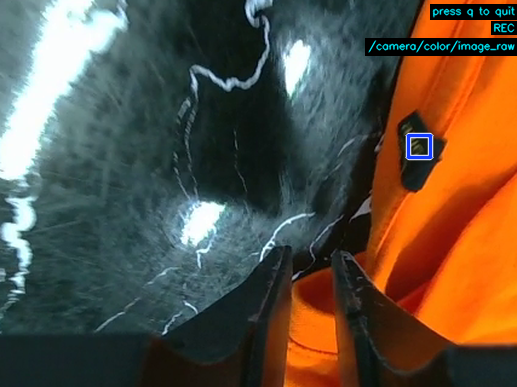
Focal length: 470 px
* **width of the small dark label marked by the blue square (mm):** 12
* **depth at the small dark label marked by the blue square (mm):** 133
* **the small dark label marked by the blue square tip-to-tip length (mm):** 21
